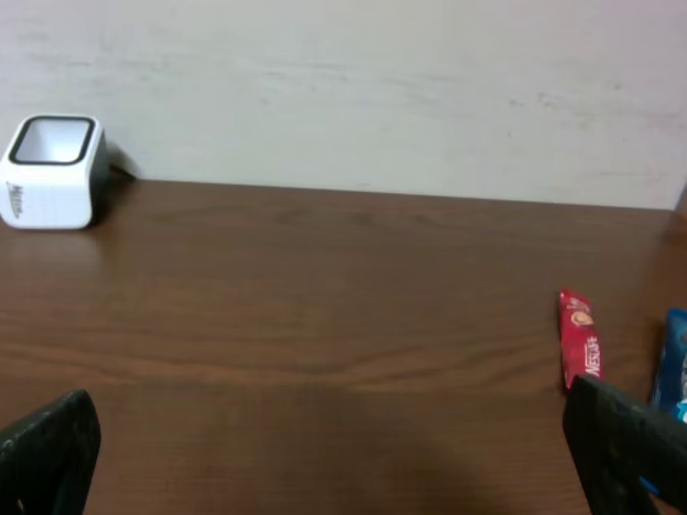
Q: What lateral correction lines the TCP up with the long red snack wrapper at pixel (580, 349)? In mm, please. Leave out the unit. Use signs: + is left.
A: -200
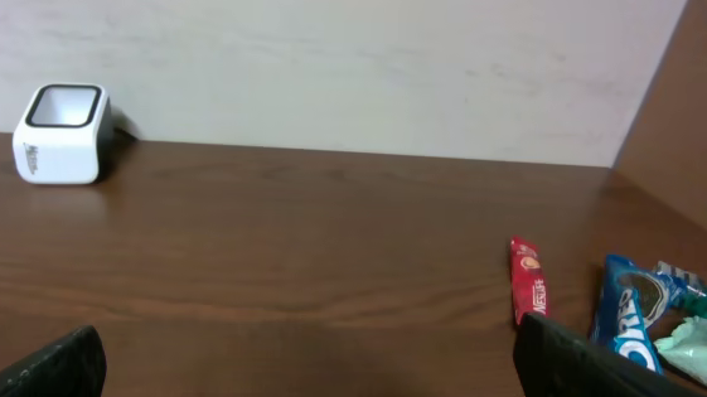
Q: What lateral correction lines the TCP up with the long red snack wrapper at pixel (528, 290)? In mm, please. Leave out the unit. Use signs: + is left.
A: -198
